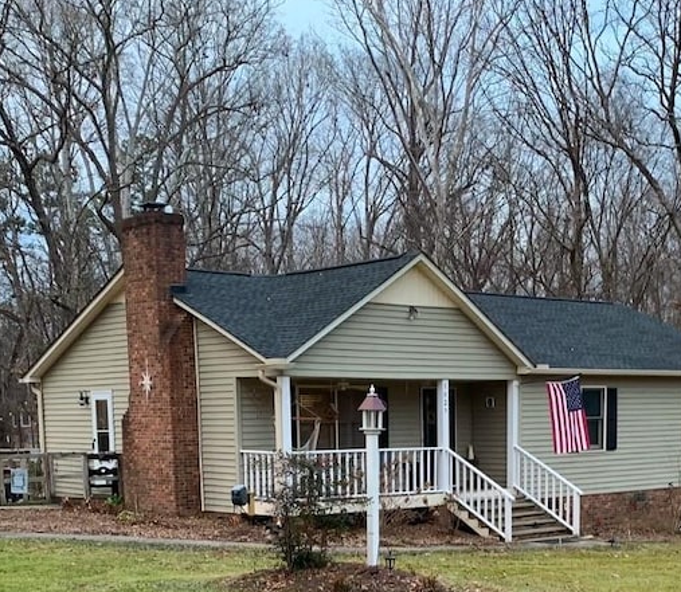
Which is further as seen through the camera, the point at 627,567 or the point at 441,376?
the point at 441,376

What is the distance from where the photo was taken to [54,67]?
23708mm

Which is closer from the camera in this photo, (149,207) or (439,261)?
(149,207)

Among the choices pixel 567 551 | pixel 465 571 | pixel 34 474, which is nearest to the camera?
pixel 465 571

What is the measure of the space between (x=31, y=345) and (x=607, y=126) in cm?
1997

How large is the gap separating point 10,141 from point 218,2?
740 centimetres

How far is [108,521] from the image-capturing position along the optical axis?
46.8ft

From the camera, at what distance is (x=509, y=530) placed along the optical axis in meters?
14.0

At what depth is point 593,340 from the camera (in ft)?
60.4

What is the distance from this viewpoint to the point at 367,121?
33.2 metres

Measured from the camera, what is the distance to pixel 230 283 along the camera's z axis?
638 inches

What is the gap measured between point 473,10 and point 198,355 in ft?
61.1

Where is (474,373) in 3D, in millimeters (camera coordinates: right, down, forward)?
(2460, 1426, 15663)

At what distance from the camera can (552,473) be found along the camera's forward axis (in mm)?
15231

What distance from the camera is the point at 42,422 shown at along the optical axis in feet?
61.5

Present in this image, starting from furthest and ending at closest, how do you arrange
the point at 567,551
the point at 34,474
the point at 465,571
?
the point at 34,474
the point at 567,551
the point at 465,571

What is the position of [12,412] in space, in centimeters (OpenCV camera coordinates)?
(-1205, 431, 3207)

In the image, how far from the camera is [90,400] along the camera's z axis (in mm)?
17147

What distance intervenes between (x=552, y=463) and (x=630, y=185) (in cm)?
1811

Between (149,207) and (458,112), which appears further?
(458,112)

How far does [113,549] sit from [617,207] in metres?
25.7

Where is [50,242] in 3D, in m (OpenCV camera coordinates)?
(-8.21, -1.51, 24.79)

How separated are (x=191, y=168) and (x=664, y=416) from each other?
696 inches
